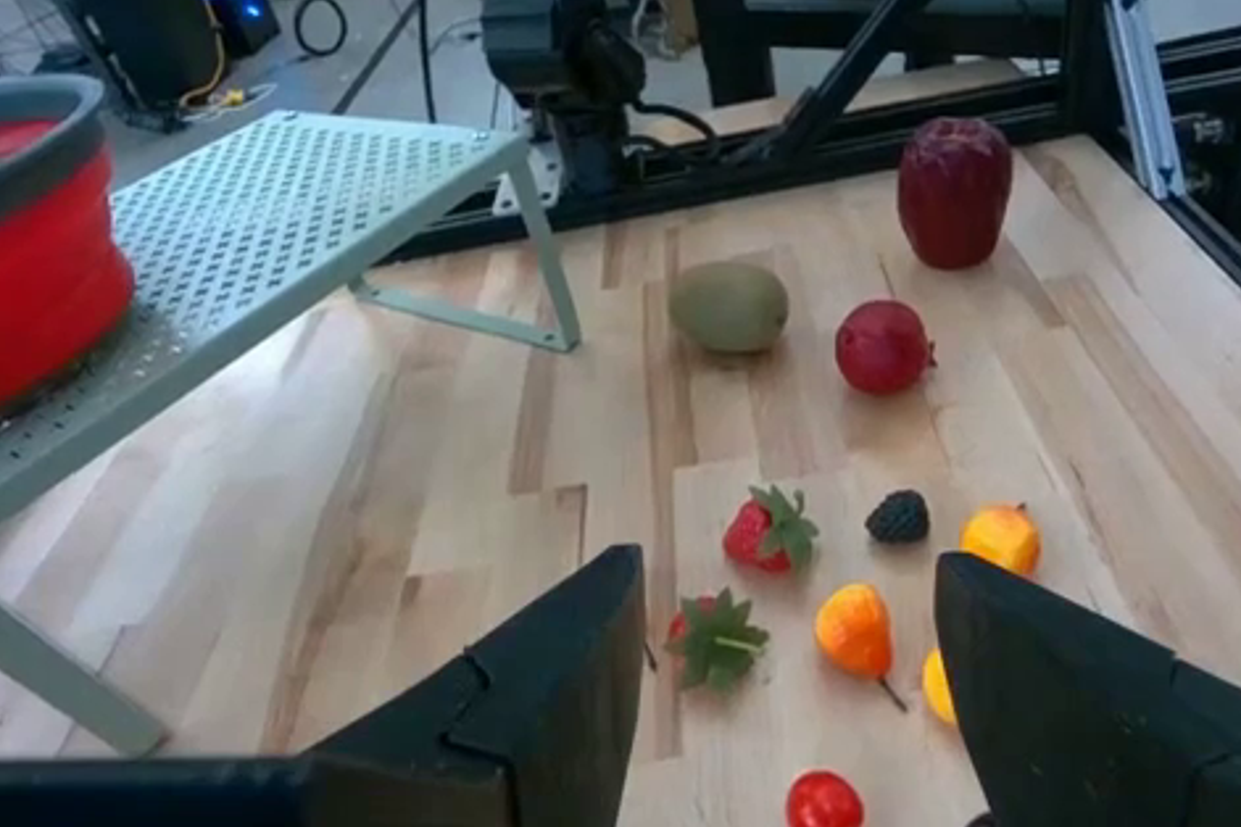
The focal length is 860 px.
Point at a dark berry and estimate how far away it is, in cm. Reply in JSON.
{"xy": [897, 522], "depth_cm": 36.3}
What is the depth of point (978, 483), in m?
0.390
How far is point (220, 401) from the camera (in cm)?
54.9
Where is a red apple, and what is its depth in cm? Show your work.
Position in the image: (955, 164)
Edges: (955, 119), (955, 269)
Apparent size = 269 - 119 = 150 px
Real size ≈ 8.6 cm
Distance = focal length × real size / apparent size = 860 × 8.6 / 150 = 49.3 cm
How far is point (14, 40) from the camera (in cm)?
392.3
